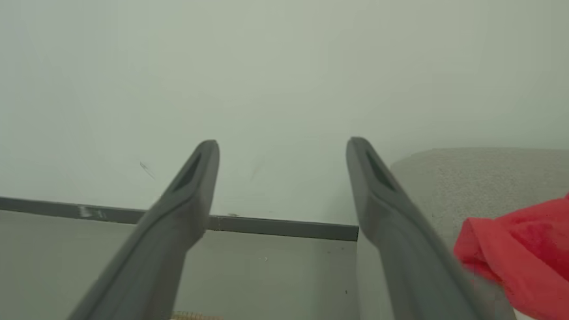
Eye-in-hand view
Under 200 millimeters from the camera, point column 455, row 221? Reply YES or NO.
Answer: NO
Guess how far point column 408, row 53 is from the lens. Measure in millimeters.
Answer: 483 millimeters
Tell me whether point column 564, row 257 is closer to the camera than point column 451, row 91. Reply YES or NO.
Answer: YES
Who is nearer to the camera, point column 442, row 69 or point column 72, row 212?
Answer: point column 442, row 69
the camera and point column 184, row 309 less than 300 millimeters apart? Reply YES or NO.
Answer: NO
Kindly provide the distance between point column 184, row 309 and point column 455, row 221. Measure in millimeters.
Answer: 502 millimeters
